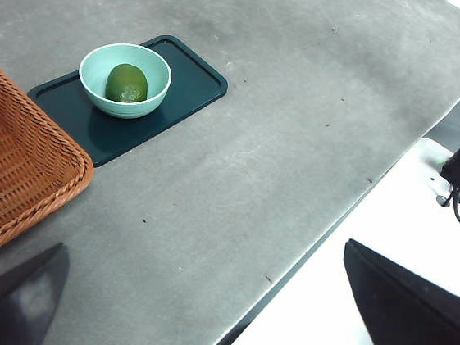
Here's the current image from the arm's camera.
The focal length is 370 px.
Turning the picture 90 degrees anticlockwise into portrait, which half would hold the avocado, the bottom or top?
bottom
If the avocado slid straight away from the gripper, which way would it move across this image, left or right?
left
